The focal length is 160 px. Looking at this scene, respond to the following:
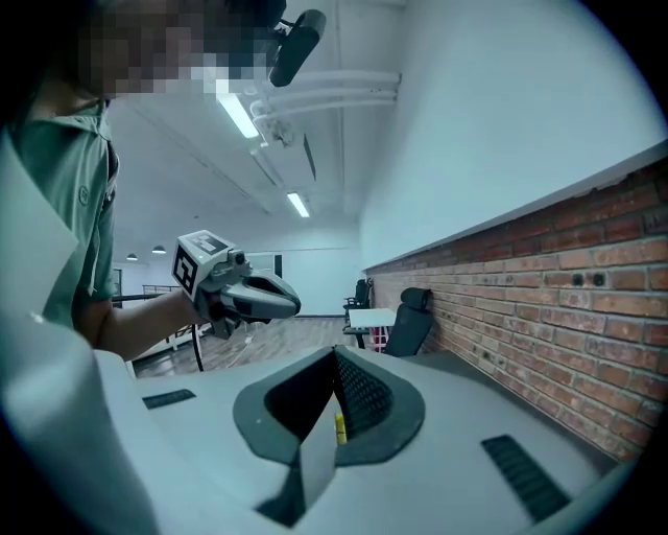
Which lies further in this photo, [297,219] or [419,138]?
[297,219]

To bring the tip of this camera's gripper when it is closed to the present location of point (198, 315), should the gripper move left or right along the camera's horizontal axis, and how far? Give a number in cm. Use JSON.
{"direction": "left", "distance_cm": 18.5}

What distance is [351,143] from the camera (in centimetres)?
185.9

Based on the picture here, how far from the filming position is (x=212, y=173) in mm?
2327

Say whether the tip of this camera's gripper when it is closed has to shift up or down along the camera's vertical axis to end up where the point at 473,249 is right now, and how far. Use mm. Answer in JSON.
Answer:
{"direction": "up", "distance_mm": 147}

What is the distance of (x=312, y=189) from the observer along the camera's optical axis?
10.678 feet

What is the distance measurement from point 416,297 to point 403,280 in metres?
0.604

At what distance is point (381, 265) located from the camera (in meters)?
2.639

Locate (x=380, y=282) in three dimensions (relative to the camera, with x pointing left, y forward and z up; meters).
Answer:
(-0.808, 2.768, -0.266)

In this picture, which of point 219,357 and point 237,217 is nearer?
point 219,357

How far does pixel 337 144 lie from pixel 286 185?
1.030 meters

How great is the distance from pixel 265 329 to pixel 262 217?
129.85 inches

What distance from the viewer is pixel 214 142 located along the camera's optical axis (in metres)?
1.669

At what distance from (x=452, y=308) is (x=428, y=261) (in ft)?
1.390

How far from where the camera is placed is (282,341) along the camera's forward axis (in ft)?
9.193

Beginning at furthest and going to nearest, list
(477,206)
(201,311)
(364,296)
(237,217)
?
(237,217) → (364,296) → (477,206) → (201,311)

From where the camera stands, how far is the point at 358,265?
4543 mm

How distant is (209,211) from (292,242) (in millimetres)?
2717

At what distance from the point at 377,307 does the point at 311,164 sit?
273.2 cm

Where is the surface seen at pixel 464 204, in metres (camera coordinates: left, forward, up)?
(-0.544, 0.529, 0.267)

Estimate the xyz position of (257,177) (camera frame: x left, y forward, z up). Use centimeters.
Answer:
(157.9, 275.9, 183.7)

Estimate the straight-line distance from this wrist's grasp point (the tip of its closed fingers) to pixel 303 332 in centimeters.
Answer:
355.9

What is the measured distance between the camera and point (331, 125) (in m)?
1.681

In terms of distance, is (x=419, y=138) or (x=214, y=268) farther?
(x=419, y=138)

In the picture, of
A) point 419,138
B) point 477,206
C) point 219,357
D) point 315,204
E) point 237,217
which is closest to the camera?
point 477,206

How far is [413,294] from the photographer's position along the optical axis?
3.774 feet

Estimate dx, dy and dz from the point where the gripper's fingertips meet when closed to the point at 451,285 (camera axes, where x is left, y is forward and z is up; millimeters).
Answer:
(-717, 733, -57)
